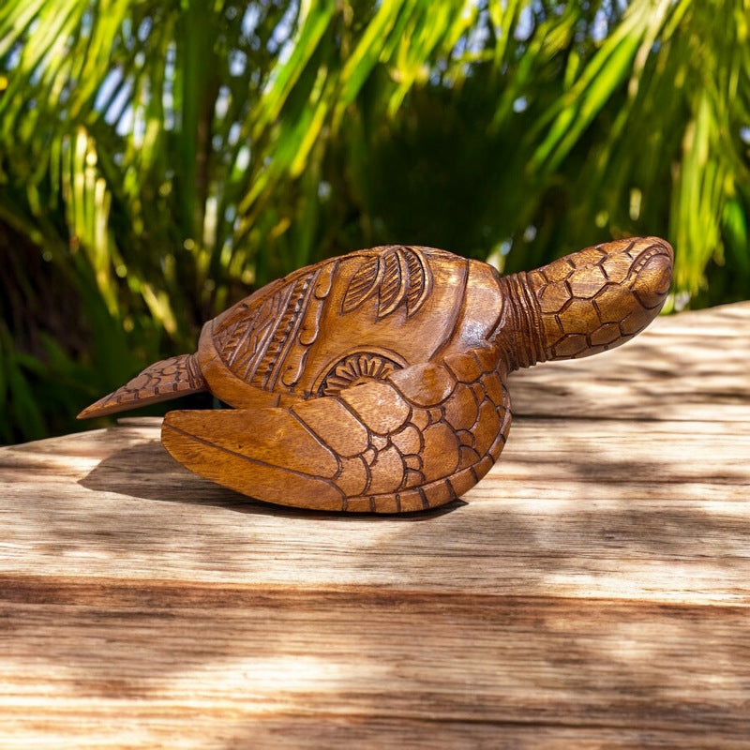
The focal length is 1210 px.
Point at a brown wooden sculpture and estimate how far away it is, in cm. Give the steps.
Pixel: (389, 368)
Edge pixels: (80, 415), (666, 284)
Size in pixels = √((666 − 80)² + (415 − 284)²) = 600 px
True size ≈ 28.0 cm
Depth = focal length × true size ÷ size in pixels = 1210 × 28.0 ÷ 600 = 56.5 cm
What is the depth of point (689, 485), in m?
0.607
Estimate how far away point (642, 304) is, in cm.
57.8
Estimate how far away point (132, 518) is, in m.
0.552
